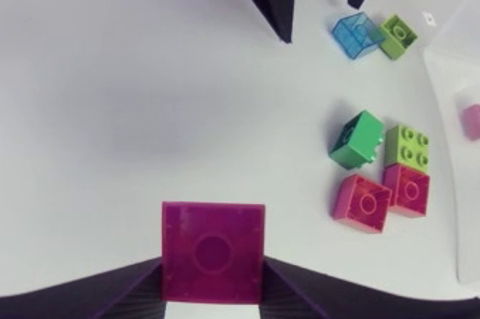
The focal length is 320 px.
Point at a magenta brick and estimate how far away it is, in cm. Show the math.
Location: (212, 240)
Edges: (162, 251), (263, 254)
Size in the image = sqrt((263 - 162)**2 + (254 - 251)**2) = 101 px
Physical size ~ 3.1 cm
Distance from the camera = focal length * physical size / size in the image = 320 * 3.1 / 101 = 9.8 cm
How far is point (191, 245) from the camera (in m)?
0.10
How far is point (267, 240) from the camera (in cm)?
21.0
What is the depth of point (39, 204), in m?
0.20
